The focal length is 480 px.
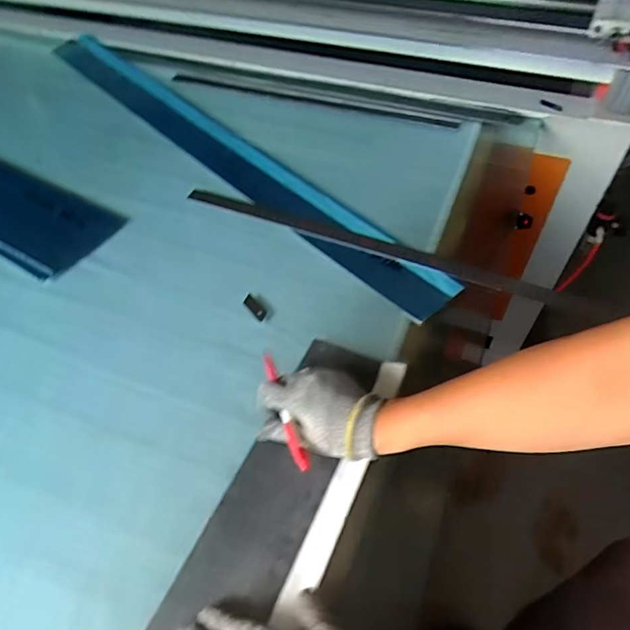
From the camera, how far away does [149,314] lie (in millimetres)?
652

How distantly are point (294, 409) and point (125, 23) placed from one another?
1.378m

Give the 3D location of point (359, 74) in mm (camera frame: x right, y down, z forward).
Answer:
(100, -540, 1098)

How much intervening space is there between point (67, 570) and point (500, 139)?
93.0cm

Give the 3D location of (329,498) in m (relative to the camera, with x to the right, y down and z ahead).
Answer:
(0.014, 0.182, 0.468)

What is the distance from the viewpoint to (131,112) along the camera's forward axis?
98.7 centimetres

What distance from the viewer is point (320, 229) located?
72.6cm

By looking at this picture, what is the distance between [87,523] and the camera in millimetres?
475

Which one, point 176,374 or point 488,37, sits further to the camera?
point 488,37

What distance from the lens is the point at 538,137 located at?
874 mm

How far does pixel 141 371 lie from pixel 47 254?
0.859ft

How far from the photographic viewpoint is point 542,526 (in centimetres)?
117.9

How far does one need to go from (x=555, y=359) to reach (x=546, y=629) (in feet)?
1.786

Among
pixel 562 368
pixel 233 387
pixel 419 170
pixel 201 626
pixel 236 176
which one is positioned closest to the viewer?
pixel 562 368

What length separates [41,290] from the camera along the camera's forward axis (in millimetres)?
680

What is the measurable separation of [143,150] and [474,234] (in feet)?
2.261

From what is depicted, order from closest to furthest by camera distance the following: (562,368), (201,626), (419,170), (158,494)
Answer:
1. (562,368)
2. (201,626)
3. (158,494)
4. (419,170)

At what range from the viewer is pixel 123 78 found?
3.545 feet

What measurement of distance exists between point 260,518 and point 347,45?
3.141ft

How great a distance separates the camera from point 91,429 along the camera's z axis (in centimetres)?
53.5

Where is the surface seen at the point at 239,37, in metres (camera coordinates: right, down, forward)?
(-0.182, -0.673, 1.195)

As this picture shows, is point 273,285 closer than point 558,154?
Yes

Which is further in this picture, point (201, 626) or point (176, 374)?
point (176, 374)
